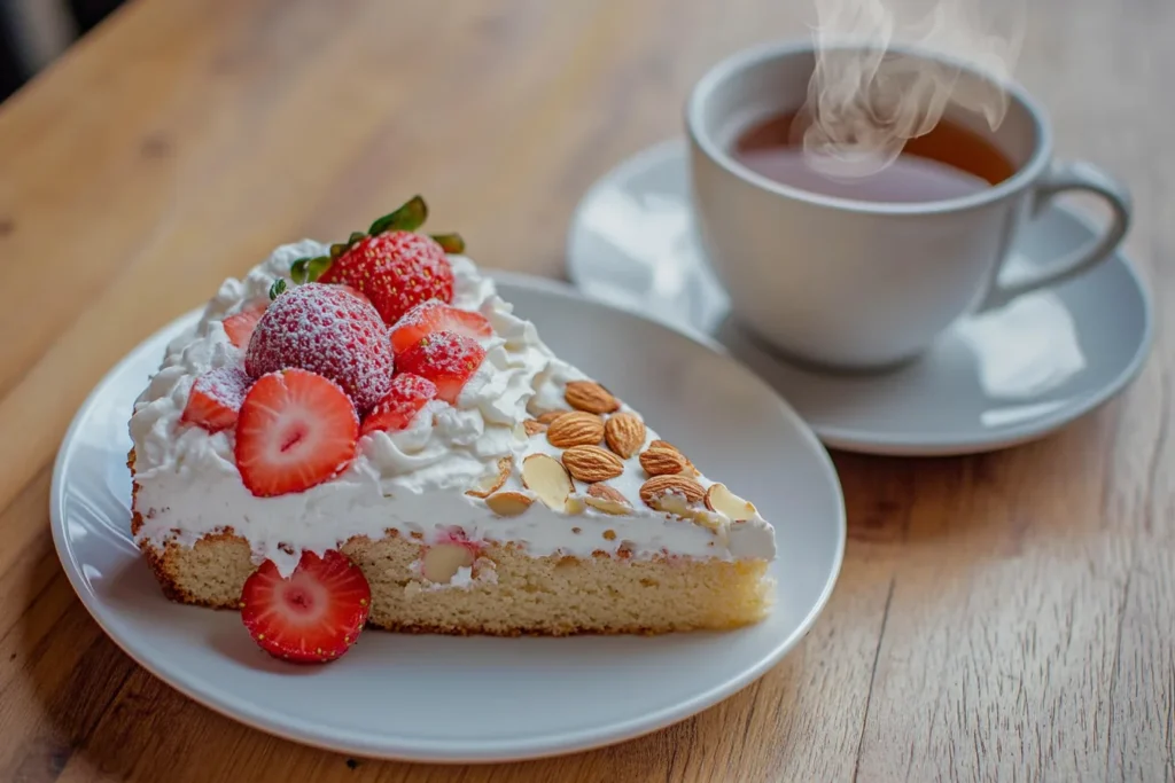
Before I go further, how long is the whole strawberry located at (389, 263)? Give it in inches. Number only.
1.7
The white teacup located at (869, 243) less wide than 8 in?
yep
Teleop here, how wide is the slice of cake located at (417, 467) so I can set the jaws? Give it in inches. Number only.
3.9
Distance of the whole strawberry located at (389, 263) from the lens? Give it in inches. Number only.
18.0
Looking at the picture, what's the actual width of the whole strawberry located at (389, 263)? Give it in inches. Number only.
1.1
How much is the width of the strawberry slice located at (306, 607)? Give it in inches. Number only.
1.2
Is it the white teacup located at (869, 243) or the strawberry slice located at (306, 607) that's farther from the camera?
white teacup
